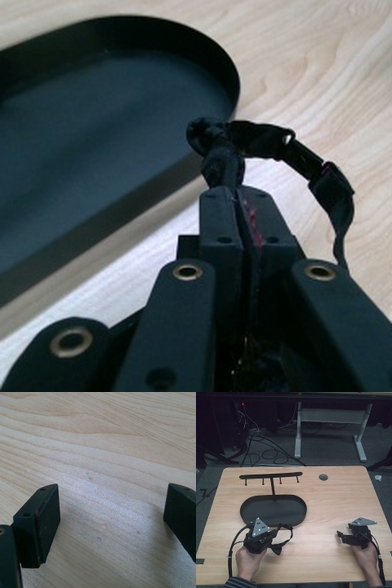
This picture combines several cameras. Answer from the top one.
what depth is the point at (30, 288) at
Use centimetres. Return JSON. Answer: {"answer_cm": 18.1}
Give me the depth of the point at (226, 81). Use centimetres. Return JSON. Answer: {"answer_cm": 26.4}
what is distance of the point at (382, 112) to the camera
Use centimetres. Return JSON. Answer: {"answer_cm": 26.7}
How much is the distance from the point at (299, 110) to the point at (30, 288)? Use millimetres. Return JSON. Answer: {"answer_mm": 215}
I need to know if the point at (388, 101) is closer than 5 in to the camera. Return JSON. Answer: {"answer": false}
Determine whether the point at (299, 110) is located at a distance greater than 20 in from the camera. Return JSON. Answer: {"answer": false}
